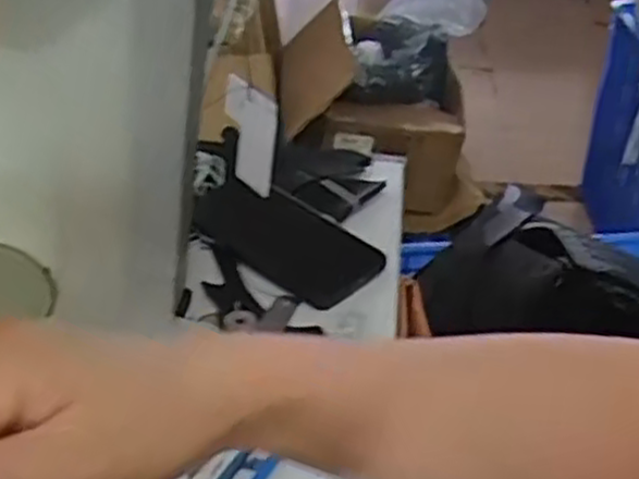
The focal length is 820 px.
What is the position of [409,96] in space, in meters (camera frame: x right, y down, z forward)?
(0.208, -0.330, 1.902)

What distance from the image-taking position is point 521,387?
1.058 feet

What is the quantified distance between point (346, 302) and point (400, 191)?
0.519 ft

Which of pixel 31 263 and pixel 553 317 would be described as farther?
pixel 553 317

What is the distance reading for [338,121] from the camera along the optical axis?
1711mm

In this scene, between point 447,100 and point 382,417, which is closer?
point 382,417

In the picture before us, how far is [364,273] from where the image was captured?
622mm

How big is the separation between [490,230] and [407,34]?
121.6 centimetres

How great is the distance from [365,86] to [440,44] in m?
0.23

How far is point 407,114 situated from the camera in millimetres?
1743

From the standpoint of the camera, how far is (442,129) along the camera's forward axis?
5.677ft

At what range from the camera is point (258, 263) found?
2.057ft

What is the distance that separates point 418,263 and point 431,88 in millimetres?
1002

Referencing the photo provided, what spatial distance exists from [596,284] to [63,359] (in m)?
0.54

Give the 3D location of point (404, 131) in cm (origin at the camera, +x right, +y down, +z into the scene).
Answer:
(18.0, -23.0, 175.3)

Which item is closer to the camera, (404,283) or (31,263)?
(31,263)

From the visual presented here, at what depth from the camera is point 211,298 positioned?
0.60 meters

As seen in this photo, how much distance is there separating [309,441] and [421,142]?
5.001 feet

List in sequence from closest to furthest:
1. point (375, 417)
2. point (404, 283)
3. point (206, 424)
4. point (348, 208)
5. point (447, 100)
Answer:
1. point (206, 424)
2. point (375, 417)
3. point (404, 283)
4. point (348, 208)
5. point (447, 100)

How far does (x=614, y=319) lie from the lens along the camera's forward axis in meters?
0.66

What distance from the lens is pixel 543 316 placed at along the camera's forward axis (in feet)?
2.21

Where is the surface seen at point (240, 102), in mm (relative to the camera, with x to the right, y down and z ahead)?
(-43, -73, 439)

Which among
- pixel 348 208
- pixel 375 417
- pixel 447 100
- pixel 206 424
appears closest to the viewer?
pixel 206 424
